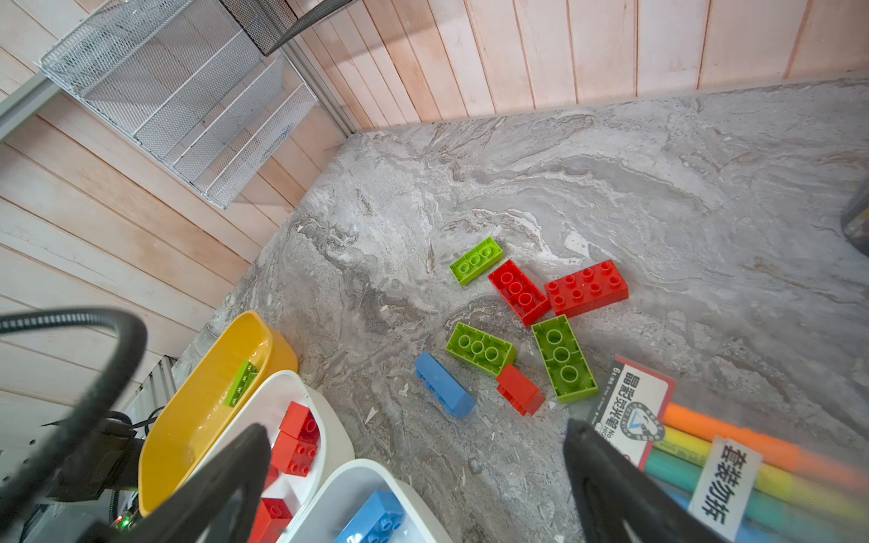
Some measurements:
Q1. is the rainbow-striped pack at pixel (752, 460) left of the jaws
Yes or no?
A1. no

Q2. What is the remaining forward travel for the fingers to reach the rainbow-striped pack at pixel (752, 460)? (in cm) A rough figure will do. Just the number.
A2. 5

